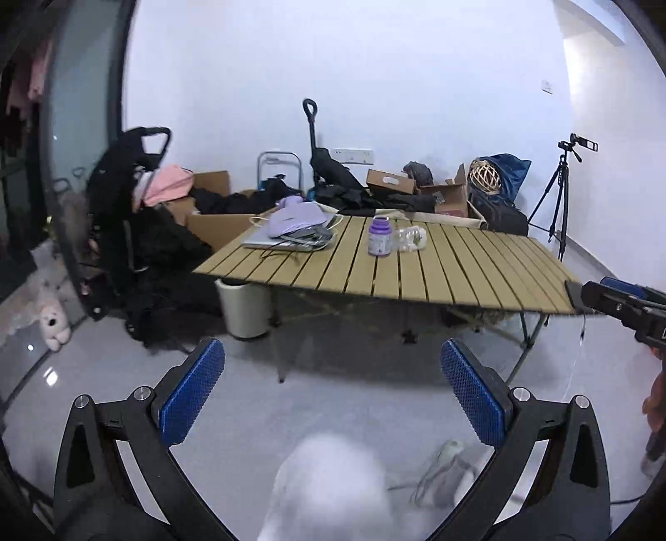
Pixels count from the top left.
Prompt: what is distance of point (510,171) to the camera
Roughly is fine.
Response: 107 centimeters

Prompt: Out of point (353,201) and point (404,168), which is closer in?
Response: point (353,201)

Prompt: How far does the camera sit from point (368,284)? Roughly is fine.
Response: 56 centimeters

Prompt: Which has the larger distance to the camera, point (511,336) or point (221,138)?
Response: point (221,138)

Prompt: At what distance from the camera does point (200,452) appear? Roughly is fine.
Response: 57 centimeters

